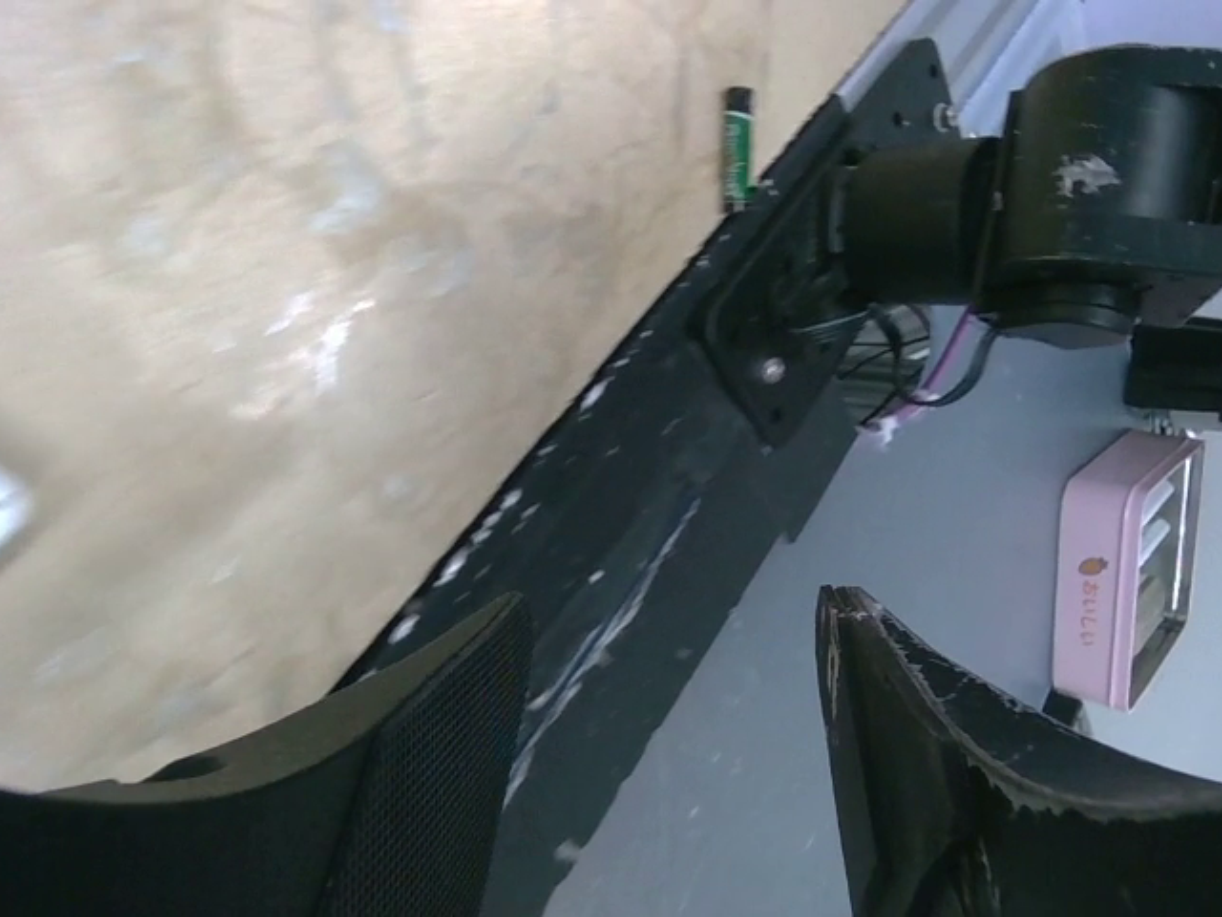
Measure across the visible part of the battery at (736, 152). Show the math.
True size ≈ 4.3 cm
Edges: (735, 211), (739, 87)
Apparent size = √((739 − 735)² + (211 − 87)²) = 124 px
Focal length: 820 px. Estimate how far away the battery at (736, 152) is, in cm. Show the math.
Distance from the camera = focal length × true size / apparent size = 820 × 4.3 / 124 = 28.4 cm
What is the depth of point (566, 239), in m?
0.249
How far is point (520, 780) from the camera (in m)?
0.114
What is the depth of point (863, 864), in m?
0.103
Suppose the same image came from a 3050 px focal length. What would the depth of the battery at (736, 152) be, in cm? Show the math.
Distance from the camera = focal length × true size / apparent size = 3050 × 4.3 / 124 = 105.8 cm
